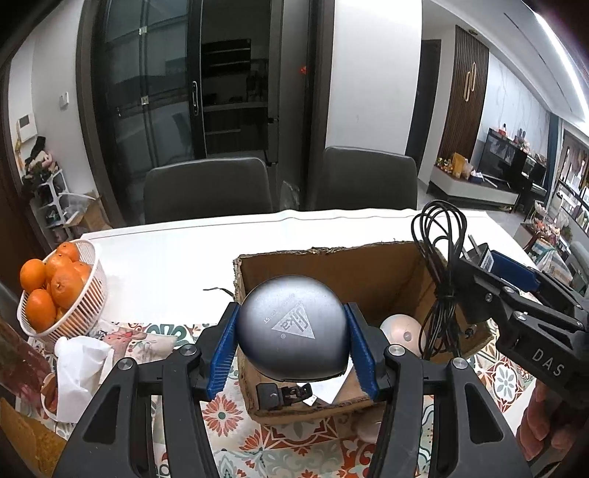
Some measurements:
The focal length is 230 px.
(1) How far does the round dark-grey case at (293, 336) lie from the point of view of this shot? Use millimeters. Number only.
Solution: 87
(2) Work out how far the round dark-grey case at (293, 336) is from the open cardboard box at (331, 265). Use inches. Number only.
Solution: 6
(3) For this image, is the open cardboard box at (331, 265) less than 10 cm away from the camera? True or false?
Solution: False
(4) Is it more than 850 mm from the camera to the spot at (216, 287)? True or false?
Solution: False
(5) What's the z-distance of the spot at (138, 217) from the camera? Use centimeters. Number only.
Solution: 146
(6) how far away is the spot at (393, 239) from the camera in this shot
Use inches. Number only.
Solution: 19
